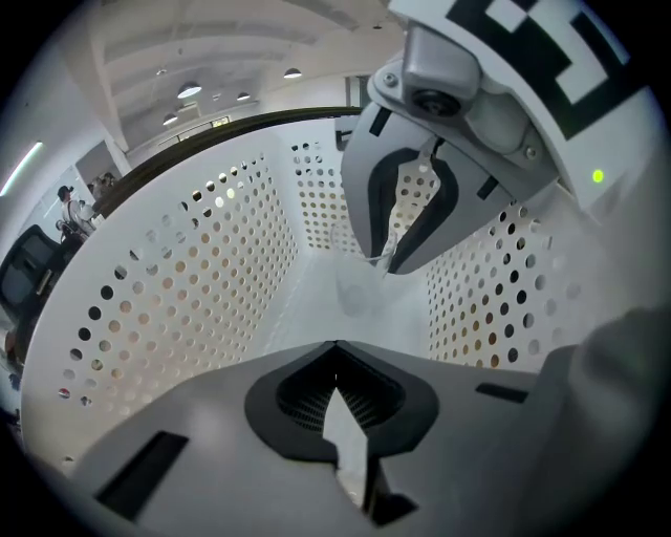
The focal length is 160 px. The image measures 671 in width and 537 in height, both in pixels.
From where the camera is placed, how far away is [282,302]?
0.281 meters

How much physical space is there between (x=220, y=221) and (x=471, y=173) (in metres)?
0.216

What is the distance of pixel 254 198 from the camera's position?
0.187 metres

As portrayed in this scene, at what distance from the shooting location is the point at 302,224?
11.61 inches

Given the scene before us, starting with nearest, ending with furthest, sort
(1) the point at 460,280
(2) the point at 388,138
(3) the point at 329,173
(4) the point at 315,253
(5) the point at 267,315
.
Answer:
(2) the point at 388,138
(1) the point at 460,280
(3) the point at 329,173
(5) the point at 267,315
(4) the point at 315,253

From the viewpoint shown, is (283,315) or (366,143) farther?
(283,315)

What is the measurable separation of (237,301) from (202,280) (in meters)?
0.061

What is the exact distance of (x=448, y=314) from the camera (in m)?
0.174

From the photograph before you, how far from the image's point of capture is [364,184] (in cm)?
9.5

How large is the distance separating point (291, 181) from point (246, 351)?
27.3cm

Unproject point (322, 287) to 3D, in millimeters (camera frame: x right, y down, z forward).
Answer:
(-21, 43, 294)

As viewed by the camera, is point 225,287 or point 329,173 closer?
point 225,287

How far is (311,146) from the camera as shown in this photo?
0.599ft

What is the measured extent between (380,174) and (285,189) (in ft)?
0.625

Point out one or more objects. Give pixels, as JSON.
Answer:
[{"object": "basket walls", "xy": [178, 283]}]

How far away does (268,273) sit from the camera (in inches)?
9.65

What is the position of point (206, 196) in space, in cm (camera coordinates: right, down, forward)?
(-12.4, -6.7, 12.3)

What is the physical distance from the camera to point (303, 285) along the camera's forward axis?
302 millimetres
